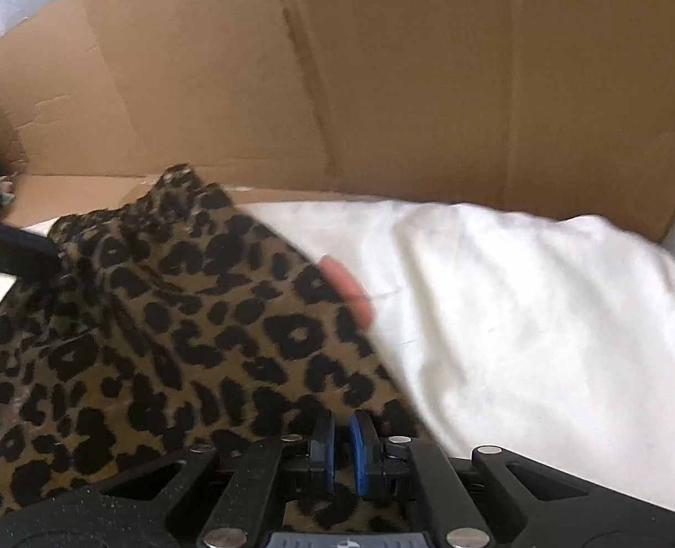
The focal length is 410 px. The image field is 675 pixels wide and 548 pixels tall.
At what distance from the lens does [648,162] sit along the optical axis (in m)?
0.167

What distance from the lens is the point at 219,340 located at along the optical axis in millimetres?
169

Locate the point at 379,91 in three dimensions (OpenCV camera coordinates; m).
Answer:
(0.022, -0.105, 0.217)

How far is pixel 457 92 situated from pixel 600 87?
2.99 inches

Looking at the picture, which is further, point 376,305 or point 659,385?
point 376,305

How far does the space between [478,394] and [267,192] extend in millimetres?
221

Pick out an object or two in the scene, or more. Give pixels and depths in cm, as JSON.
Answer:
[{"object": "white sheet", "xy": [549, 333], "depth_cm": 15.8}, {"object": "leopard garment", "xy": [177, 344], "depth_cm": 16.9}]

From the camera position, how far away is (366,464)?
8.9cm

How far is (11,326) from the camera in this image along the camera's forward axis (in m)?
0.185

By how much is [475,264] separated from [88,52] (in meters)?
0.360

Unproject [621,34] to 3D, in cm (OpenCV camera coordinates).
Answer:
(12.2, -11.2, 12.6)

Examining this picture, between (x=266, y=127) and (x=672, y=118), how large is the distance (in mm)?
250

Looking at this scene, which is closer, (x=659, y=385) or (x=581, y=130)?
(x=659, y=385)

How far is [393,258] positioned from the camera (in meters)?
0.203

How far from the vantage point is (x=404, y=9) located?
169 millimetres

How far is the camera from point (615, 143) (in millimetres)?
171

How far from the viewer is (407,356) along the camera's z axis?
0.166 metres

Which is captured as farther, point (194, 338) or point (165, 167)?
point (165, 167)
